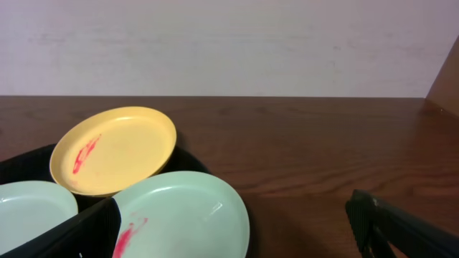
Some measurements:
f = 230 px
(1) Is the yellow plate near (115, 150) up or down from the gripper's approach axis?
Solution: Go down.
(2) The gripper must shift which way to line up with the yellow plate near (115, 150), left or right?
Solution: Left, I think.
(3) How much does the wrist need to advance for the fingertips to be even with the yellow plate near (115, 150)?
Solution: Approx. 247 mm.
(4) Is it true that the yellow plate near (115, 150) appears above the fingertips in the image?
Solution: Yes.
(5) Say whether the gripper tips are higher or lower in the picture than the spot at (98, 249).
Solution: The gripper tips are higher in the picture.
